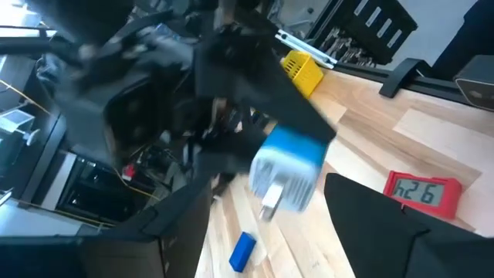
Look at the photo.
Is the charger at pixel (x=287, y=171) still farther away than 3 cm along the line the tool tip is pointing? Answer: no
